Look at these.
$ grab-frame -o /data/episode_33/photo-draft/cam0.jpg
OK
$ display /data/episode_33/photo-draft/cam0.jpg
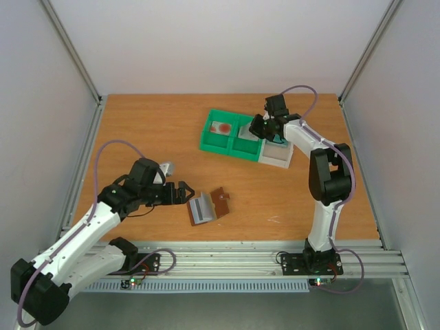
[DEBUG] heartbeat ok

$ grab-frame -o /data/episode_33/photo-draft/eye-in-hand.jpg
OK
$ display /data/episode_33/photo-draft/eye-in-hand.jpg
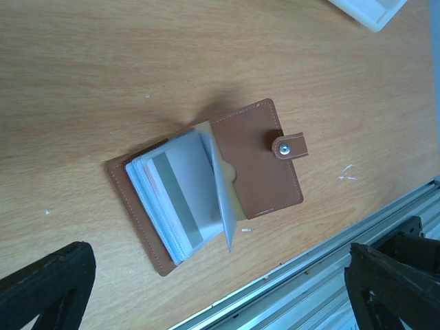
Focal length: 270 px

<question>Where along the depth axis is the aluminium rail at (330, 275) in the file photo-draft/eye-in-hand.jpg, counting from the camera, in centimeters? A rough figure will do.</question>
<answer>36 centimeters</answer>
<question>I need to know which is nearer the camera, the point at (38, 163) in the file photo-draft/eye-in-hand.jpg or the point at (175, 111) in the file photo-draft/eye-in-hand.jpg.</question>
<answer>the point at (38, 163) in the file photo-draft/eye-in-hand.jpg</answer>
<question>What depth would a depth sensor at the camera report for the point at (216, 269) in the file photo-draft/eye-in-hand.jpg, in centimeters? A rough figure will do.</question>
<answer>26 centimeters</answer>
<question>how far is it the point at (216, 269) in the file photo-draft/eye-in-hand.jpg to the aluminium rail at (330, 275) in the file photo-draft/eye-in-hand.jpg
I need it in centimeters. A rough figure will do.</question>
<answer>19 centimeters</answer>
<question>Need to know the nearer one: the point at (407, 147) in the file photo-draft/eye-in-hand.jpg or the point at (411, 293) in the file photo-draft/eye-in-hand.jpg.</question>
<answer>the point at (411, 293) in the file photo-draft/eye-in-hand.jpg</answer>
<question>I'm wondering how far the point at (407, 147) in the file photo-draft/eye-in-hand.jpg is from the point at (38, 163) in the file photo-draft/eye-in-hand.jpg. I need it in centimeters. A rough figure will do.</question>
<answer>58 centimeters</answer>
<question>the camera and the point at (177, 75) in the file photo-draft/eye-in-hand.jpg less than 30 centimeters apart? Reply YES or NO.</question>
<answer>YES</answer>
